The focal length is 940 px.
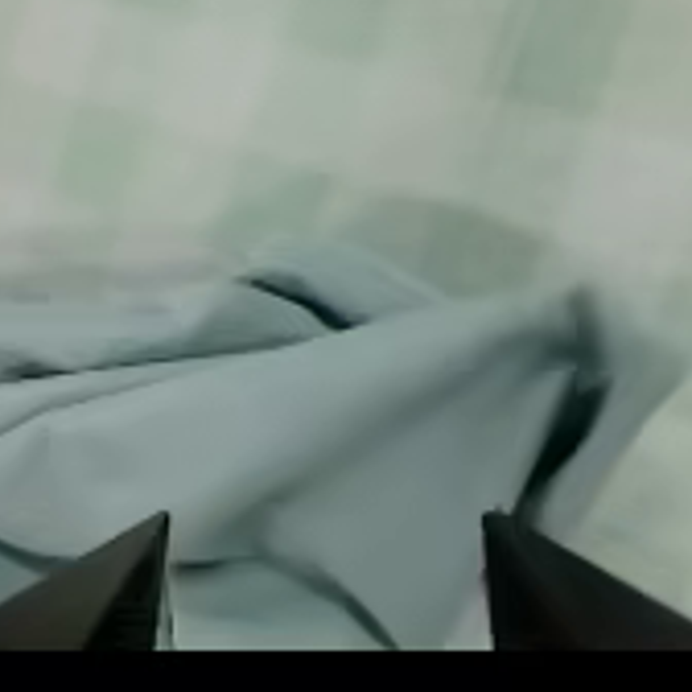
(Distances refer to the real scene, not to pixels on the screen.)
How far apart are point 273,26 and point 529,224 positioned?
0.117 m

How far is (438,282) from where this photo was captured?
310 millimetres

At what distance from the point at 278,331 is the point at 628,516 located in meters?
0.136

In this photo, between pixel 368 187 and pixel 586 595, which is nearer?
pixel 586 595

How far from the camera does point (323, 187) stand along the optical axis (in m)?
0.326

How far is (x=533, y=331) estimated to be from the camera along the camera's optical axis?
0.998 ft

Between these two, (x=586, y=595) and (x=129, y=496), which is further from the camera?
(x=129, y=496)

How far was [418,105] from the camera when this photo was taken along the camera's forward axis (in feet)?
1.031

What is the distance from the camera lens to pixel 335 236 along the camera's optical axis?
0.324 meters

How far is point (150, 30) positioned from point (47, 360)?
13.2 cm

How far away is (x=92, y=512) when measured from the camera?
0.352 meters

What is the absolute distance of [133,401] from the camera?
344 mm

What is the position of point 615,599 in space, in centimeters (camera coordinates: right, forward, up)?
(4.3, 15.1, -4.0)

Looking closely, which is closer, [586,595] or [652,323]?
[586,595]

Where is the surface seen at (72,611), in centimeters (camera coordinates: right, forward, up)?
(-4.1, 14.1, -4.0)

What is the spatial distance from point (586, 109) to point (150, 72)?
162mm

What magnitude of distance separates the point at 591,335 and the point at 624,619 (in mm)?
164

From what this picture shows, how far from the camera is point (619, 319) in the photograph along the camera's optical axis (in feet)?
0.954

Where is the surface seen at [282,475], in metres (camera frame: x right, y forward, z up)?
(-0.022, 0.328, -0.045)

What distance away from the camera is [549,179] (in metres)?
0.297

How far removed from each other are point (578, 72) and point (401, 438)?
5.11 inches
